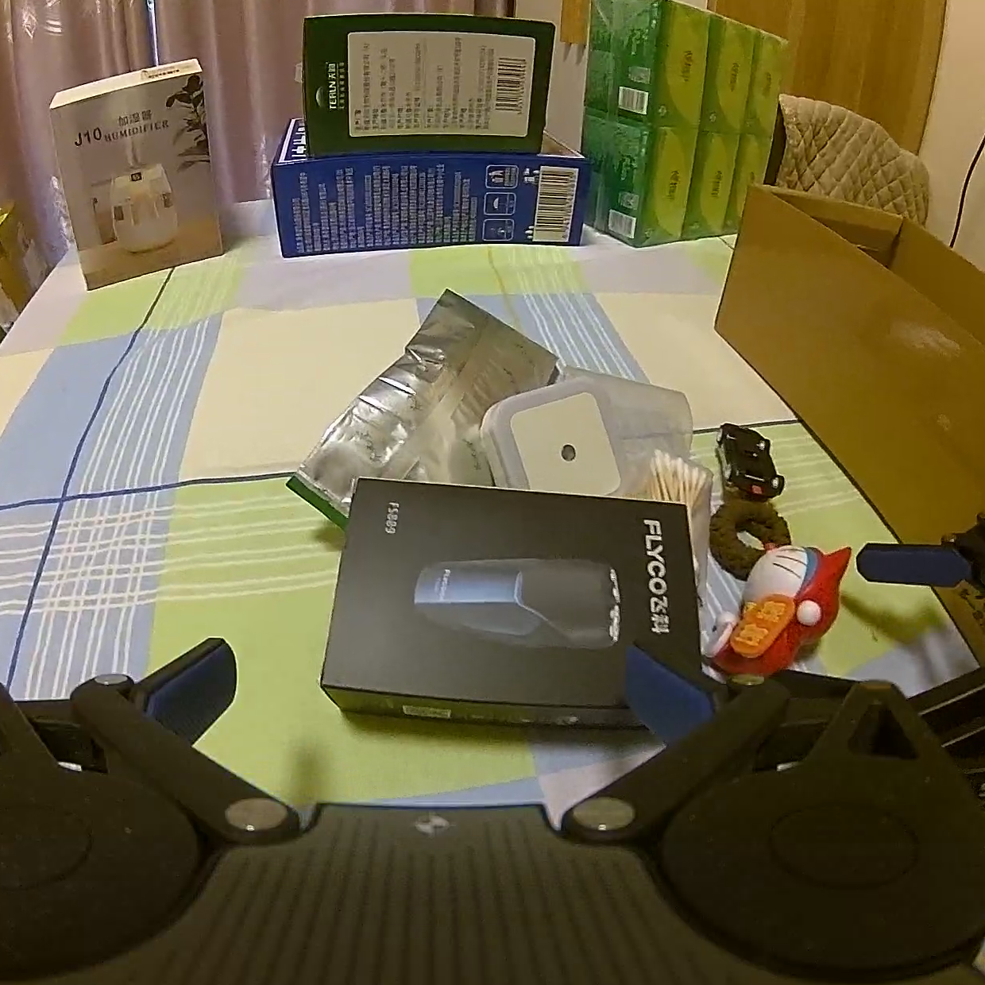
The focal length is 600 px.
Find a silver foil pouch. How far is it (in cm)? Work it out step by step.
Position in the image: (413, 426)
Endpoints: (371, 382), (490, 473)
Size in the image = √((490 − 371)² + (473 − 382)²) = 150 px
Physical size ≈ 7.0 cm
Distance from the camera = focal length × physical size / size in the image = 600 × 7.0 / 150 = 28.0 cm
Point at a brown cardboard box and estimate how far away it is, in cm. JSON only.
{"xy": [929, 383], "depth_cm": 23.1}
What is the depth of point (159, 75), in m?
0.358
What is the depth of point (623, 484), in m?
0.275
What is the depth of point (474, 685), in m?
0.179
